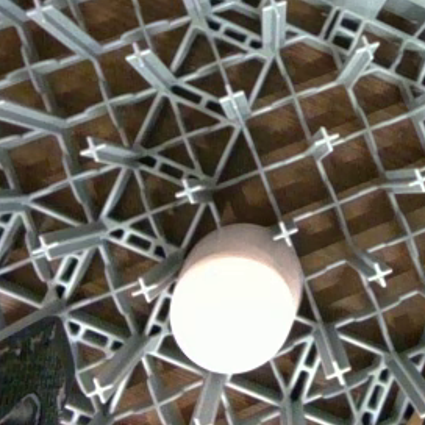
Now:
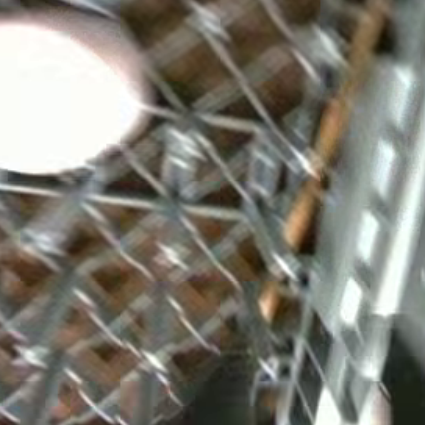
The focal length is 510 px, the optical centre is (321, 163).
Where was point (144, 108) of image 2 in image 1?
[290, 314]
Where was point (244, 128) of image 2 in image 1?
[368, 350]
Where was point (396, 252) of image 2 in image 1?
out of view
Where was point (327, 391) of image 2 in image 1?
out of view
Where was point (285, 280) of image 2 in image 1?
out of view
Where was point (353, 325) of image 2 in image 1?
out of view
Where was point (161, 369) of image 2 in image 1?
out of view
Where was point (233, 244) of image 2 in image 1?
out of view
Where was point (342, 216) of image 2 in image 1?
out of view
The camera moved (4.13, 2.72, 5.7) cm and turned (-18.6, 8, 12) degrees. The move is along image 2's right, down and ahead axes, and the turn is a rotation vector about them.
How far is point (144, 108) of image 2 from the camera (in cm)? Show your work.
Same point in image 1: (290, 314)
Lens distortion: small
Corrected for the turn = (290, 314) rotated by (18.6, -8, -12) degrees = (235, 156)
Parallax in x = 235 − 144 = 91 px
Pixels from centre = 235 − 321 = -86 px
Depth = (focal length × move right − pixels from centre × move ahead) / parallax = (510 × 4.13 − (-86) × 5.7) / 91 = (2106.3 − (-490.2)) / 91 = 2596.5 / 91 = 28.5 cm
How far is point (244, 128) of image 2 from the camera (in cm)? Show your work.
Same point in image 1: (368, 350)
Lens distortion: small
Corrected for the turn = (368, 350) rotated by (18.6, -8, -12) degrees = (315, 171)
Parallax in x = 315 − 244 = 71 px
Pixels from centre = 315 − 321 = -6 px
Depth = (focal length × move right − pixels from centre × move ahead) / parallax = (510 × 4.13 − (-6) × 5.7) / 71 = (2106.3 − (-34.2)) / 71 = 2140.5 / 71 = 30.1 cm
